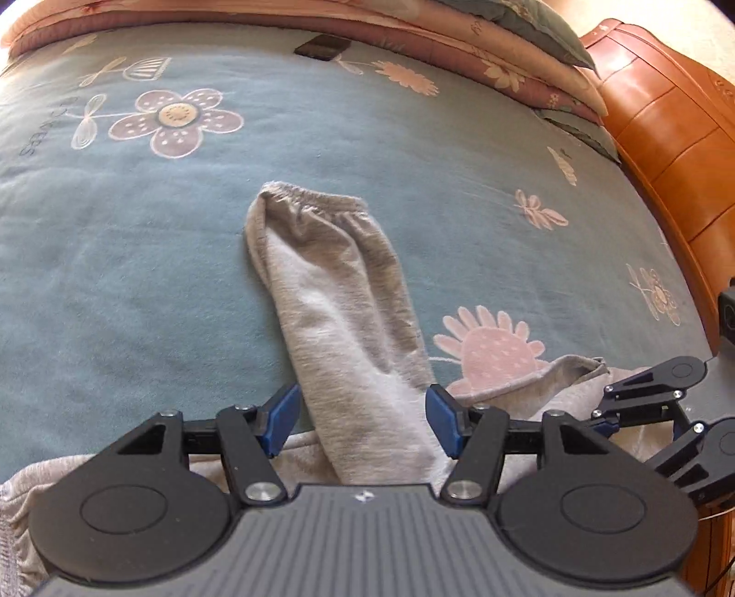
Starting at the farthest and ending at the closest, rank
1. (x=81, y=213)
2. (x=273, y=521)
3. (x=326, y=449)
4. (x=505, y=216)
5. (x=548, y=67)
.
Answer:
(x=548, y=67) → (x=505, y=216) → (x=81, y=213) → (x=326, y=449) → (x=273, y=521)

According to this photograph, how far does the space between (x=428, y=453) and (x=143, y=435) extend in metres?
0.19

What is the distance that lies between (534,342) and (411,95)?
1.609 ft

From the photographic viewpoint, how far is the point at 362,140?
40.9 cm

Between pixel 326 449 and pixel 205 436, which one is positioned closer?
pixel 205 436

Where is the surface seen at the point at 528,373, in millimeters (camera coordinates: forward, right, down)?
(309, 164, 65)

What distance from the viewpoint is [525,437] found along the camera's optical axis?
0.292 ft

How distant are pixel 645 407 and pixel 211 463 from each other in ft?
0.93

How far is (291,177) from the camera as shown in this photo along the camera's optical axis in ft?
1.10

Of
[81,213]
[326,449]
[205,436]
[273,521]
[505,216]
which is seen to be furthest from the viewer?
[505,216]

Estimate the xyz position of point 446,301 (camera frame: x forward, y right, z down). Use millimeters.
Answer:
(322, 79, -7)

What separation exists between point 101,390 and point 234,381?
103mm

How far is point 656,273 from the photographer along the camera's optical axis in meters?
0.59

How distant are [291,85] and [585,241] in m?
0.55

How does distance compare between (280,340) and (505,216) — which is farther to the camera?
(505,216)

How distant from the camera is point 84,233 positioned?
0.753ft

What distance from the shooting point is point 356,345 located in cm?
25.8

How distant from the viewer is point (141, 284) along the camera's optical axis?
231 mm

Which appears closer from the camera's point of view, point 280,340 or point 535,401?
point 280,340

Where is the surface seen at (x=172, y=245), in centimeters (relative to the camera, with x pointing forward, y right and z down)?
(25.5, -16.3, -5.4)

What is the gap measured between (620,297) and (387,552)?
59.3 centimetres

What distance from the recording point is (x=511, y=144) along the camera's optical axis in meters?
0.58

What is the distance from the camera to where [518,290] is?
1.203 ft
